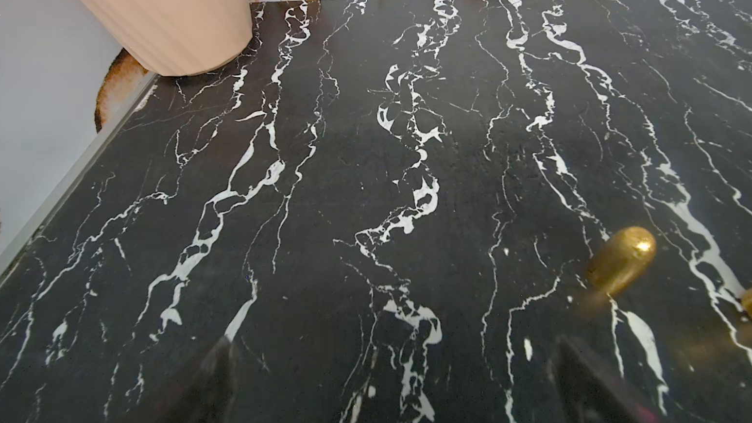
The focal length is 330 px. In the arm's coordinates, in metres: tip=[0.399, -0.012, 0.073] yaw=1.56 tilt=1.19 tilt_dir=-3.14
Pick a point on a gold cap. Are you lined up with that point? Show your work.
Gold cap: pixel (608, 279)
Going straight down, the gripper lands at: (405, 396)
Gap right in the picture ≈ 0.101 m
Gap up in the picture ≈ 0.042 m
Picture right, in the arm's axes = (cos(yaw), sin(yaw)) = (cos(1.56), sin(1.56)) = (0.011, 1.000)
Picture up, in the arm's axes = (-sin(yaw), cos(yaw)) = (-1.000, 0.011)
Move = gap right * picture right + gap up * picture up = 0.101 * (0.011, 1.000) + 0.042 * (-1.000, 0.011) = (-0.041, 0.101) m
Goal = tip + move = (0.399, -0.012) + (-0.041, 0.101) = (0.358, 0.089) m
Length of the move = sqrt((-0.041)^2 + 0.101^2) = 0.109 m
Lined up (within 0.02 m)? 0.109 >= 0.02, so no
